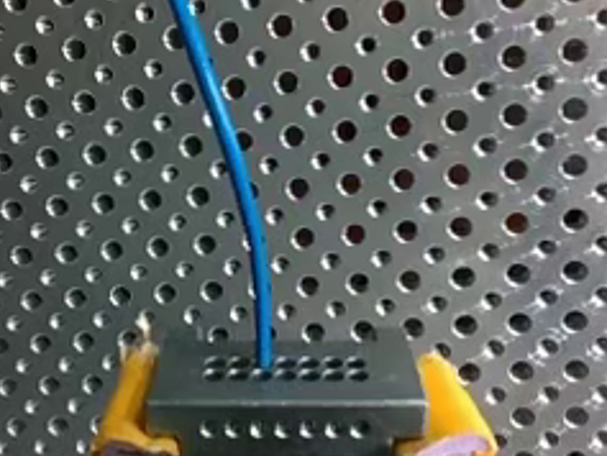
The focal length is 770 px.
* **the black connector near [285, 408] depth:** 10.9 cm
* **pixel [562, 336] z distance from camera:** 30.1 cm
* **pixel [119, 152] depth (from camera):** 30.5 cm
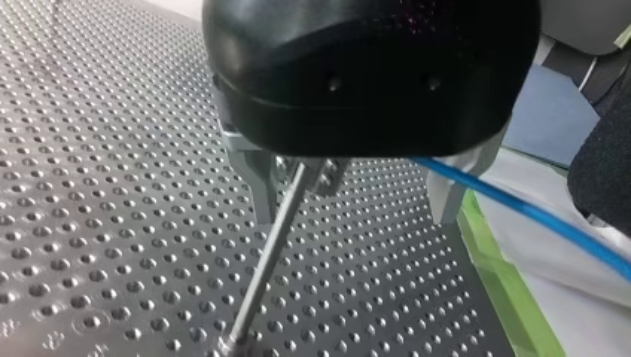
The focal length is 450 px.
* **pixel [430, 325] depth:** 31.5 cm
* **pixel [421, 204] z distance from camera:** 47.8 cm
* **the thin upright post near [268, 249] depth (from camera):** 20.6 cm
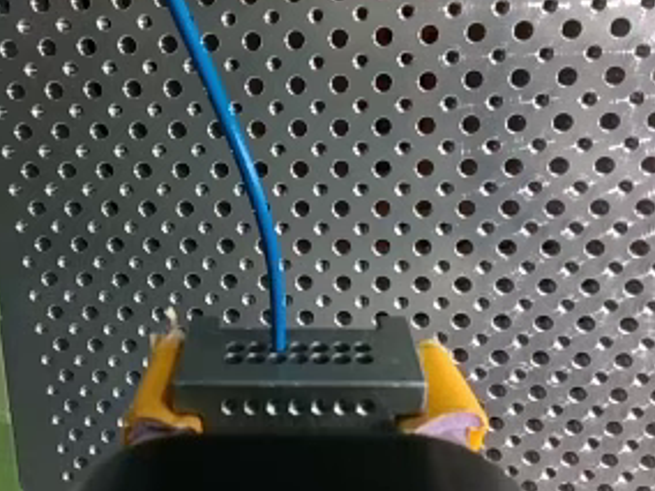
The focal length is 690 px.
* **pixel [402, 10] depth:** 31.4 cm
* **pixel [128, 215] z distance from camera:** 35.6 cm
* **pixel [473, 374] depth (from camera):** 37.2 cm
